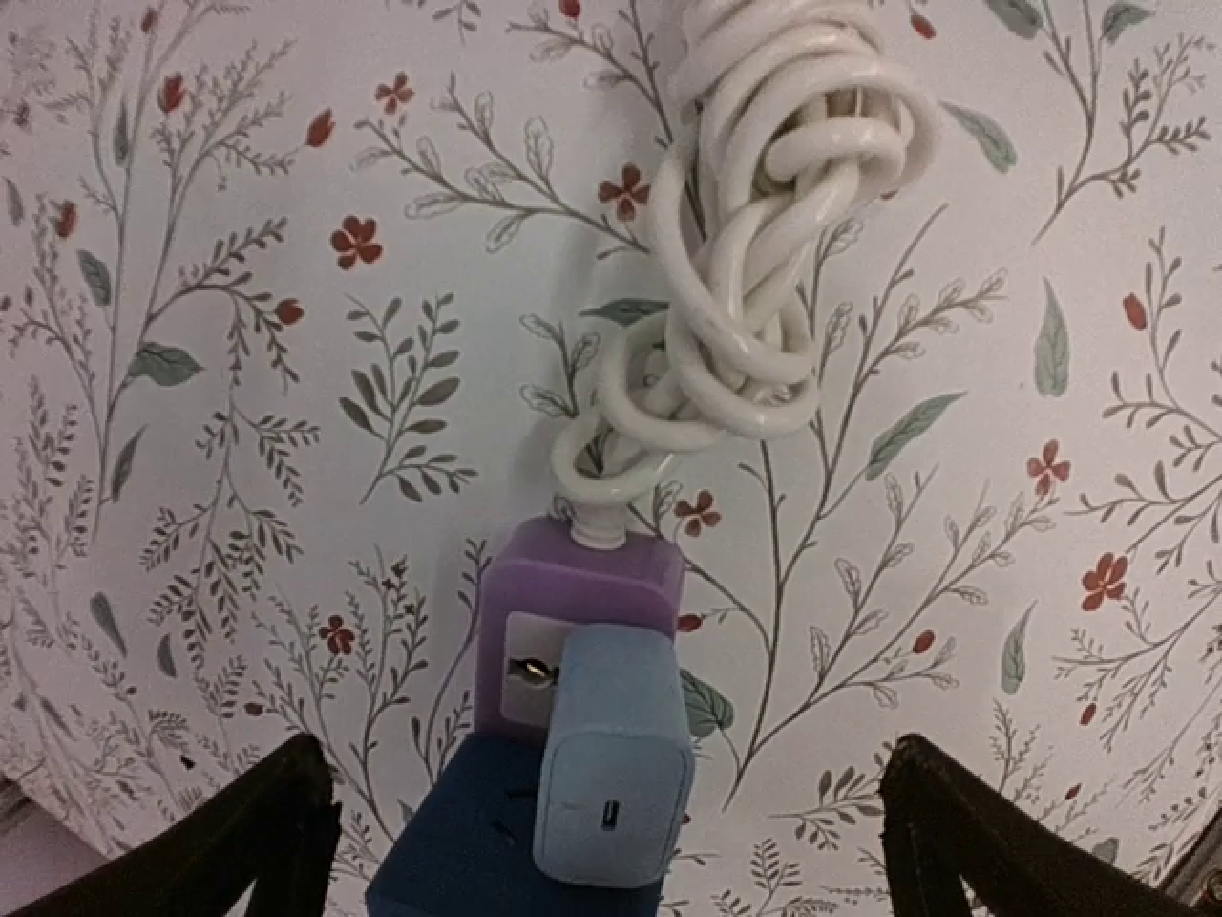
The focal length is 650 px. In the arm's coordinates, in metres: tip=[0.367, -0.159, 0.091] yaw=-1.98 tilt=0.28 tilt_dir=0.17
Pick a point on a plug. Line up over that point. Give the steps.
Plug: pixel (548, 587)
Going straight down, the gripper lands at: (620, 732)
Gap right in the image ≈ -0.023 m
Gap up in the image ≈ 0.008 m
Image right, in the arm's axes = (cos(yaw), sin(yaw)) = (cos(-1.98), sin(-1.98)) = (-0.398, -0.917)
Image up, in the arm's axes = (-sin(yaw), cos(yaw)) = (0.917, -0.398)
Move = gap right · image right + gap up · image up = -0.023 · (-0.398, -0.917) + 0.008 · (0.917, -0.398) = (0.016, 0.018) m
Goal = tip + move = (0.367, -0.159) + (0.016, 0.018) = (0.383, -0.141) m
Length of the move = √(0.016² + 0.018²) = 0.024 m
Lined up already (within 0.02 m)? 0.024 ≥ 0.02, so no
